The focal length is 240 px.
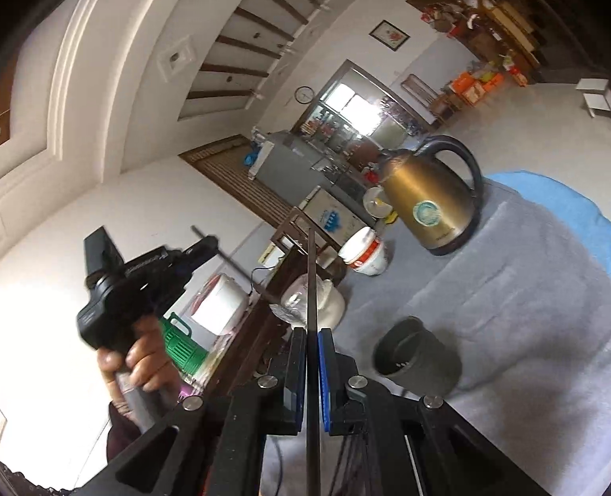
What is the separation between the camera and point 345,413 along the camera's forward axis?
0.066 metres

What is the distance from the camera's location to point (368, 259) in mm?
611

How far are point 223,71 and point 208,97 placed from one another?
1.392 feet

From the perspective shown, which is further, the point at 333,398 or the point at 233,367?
the point at 233,367

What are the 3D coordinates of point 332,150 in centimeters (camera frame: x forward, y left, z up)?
(408.2, -46.6, 174.0)

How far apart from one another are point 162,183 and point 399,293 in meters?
2.622

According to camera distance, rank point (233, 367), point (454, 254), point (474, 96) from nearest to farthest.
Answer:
point (454, 254), point (233, 367), point (474, 96)

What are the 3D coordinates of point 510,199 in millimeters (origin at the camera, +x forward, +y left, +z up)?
(330, -381, 102)

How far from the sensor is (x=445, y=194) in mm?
387

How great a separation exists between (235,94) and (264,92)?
0.882 m

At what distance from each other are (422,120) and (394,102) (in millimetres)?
591

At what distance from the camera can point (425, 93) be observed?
10.597ft

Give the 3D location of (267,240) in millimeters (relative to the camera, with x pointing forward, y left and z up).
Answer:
(2657, 414, 80)

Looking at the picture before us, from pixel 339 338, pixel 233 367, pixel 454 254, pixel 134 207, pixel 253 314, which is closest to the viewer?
pixel 454 254

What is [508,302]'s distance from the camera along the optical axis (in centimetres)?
23.5

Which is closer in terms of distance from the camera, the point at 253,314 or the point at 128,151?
the point at 253,314

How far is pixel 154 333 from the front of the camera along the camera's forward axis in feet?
0.619

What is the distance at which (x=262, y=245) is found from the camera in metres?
2.573

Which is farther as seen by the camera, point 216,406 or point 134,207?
point 134,207

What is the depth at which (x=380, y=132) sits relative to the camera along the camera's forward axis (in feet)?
13.719

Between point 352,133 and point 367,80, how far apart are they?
44.03 inches

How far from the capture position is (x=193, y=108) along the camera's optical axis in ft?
8.163

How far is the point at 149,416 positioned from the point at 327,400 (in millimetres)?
186
